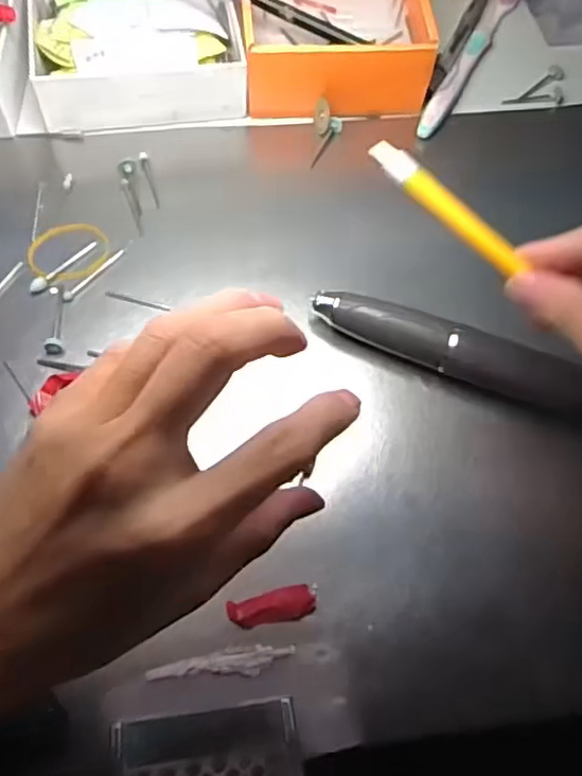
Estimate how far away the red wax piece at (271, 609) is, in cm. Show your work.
Opposite edges: (226, 614), (316, 598)
Physical size ≈ 4.2 cm
Size in the image = √((316 − 226)² + (614 − 598)²) = 91 px
Focal length ≈ 660 px
Depth = focal length × physical size ÷ size in the image = 660 × 4.2 ÷ 91 = 30.5 cm
